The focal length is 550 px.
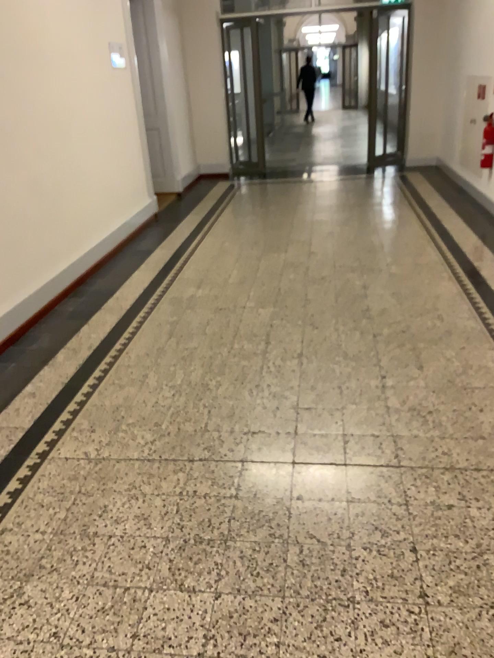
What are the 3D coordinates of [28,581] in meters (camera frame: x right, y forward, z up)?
(-0.69, 1.73, -0.80)

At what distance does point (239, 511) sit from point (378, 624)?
1.97 feet

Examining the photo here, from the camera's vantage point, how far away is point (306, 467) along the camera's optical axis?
213 cm

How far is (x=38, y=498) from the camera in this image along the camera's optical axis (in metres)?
2.07

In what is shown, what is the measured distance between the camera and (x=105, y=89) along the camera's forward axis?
16.1 ft

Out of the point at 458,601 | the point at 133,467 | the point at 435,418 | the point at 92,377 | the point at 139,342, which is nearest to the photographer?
the point at 458,601

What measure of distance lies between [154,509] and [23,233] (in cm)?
226

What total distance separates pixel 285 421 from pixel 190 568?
847mm

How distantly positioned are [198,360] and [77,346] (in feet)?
2.59

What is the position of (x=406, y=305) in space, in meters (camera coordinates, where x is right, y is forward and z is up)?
(1.02, 3.52, 0.14)

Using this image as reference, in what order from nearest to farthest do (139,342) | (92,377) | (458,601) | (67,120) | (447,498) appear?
(458,601) → (447,498) → (92,377) → (139,342) → (67,120)

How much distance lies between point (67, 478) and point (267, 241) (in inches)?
127

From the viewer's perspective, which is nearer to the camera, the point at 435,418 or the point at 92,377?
the point at 435,418

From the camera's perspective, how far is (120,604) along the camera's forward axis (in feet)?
5.36

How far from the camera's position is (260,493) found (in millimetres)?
2020

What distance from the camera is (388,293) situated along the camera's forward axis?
373 centimetres

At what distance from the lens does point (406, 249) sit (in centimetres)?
454

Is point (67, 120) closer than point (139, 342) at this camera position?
No

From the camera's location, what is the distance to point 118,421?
2.52 meters

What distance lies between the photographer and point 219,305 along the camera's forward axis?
3.72 m

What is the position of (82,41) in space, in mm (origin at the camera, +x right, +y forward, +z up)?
(-1349, 4480, 2331)

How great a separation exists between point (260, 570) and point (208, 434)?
76 cm

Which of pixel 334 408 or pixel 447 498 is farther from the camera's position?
pixel 334 408
